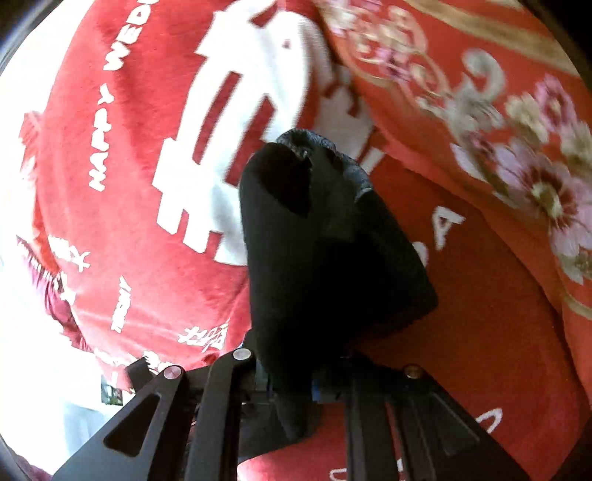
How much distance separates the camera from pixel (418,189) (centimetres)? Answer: Approximately 17.3 cm
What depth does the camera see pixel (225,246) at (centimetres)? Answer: Approximately 30.8 cm
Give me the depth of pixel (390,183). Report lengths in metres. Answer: Approximately 0.204 m
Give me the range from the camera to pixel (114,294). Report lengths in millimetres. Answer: Approximately 435 mm
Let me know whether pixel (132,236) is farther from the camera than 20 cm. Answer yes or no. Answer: Yes
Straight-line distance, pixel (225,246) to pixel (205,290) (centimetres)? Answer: Approximately 10.5 cm
